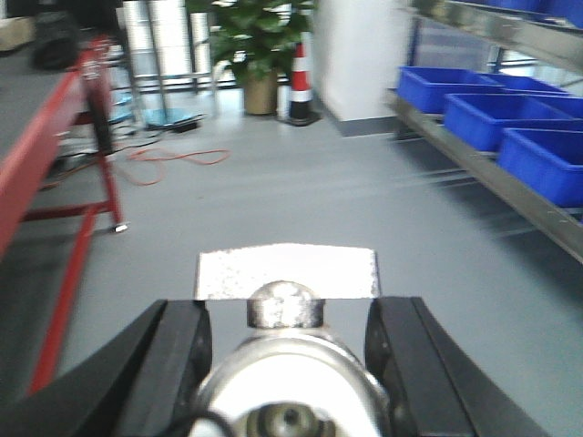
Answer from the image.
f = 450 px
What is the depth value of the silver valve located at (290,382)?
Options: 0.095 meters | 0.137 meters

0.095 meters

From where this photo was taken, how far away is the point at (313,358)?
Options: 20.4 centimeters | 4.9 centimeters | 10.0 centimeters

10.0 centimeters

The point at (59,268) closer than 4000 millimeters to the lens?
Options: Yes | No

Yes

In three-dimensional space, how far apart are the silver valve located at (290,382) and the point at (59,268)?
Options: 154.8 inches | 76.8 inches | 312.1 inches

76.8 inches

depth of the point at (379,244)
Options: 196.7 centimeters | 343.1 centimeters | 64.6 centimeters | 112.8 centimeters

196.7 centimeters

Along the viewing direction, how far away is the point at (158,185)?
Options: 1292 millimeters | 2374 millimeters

2374 millimeters

